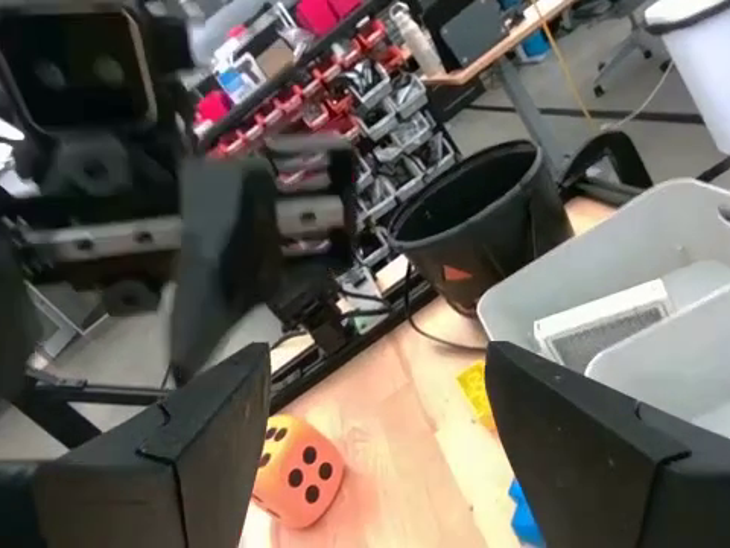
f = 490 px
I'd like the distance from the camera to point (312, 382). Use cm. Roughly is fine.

~67 cm.

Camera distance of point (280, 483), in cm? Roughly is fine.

~45 cm.

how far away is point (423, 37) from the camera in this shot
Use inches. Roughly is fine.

~88 in.

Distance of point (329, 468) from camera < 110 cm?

Yep.

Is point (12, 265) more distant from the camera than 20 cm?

Nope.

